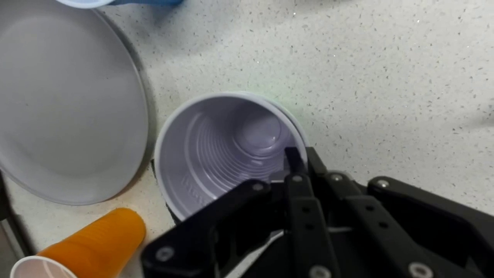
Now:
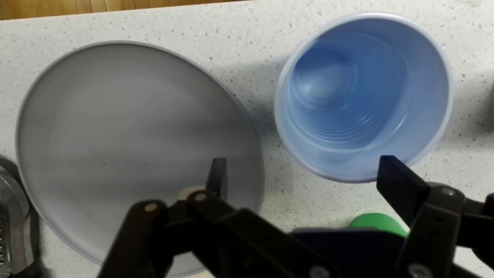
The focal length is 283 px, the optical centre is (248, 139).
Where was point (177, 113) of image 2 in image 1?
[68, 32]
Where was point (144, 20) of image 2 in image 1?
out of view
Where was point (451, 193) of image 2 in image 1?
on the gripper
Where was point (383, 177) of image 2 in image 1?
on the gripper
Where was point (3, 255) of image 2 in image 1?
out of view
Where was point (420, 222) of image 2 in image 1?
on the gripper
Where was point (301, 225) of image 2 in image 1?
hidden
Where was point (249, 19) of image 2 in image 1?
out of view
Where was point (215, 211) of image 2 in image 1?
on the gripper
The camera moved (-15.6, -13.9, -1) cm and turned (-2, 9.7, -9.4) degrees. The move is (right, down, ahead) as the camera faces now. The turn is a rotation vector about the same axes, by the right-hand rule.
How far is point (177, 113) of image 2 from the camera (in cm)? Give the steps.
Match in image 1: (68, 32)
Lens distortion: small
Without the rotation = (68, 32) rotated by (2, -9.7, 9.4) degrees = (13, -31)
Disparity in x = 13 - 177 = -164 px
Pixels from centre = 13 - 248 = -235 px
Depth = (focal length * move right - pixels from centre * move ahead) / disparity = (283 * (-15.6) - (-235) * (-1)) / (-164) = (-4414.8 - 235) / (-164) = -4649.8 / (-164) = 28.4 cm
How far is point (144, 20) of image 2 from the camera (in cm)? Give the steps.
Match in image 1: out of view, so can't triangulate
Depth by eye ≈ 26.4 cm
